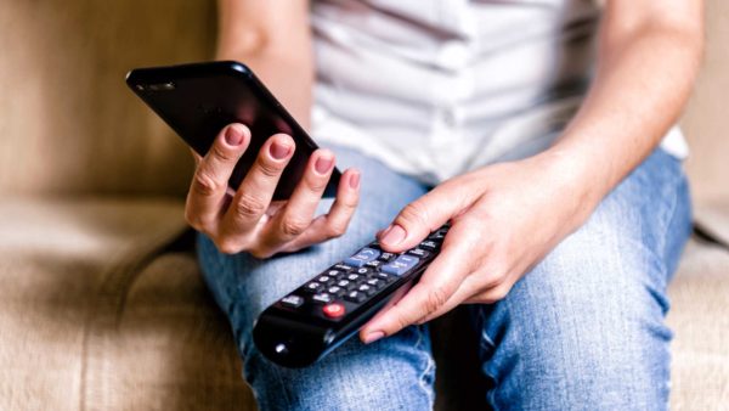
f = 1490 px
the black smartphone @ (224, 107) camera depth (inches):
33.9
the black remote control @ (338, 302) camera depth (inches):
30.9
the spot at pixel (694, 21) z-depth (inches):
40.8
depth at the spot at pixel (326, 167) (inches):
34.0
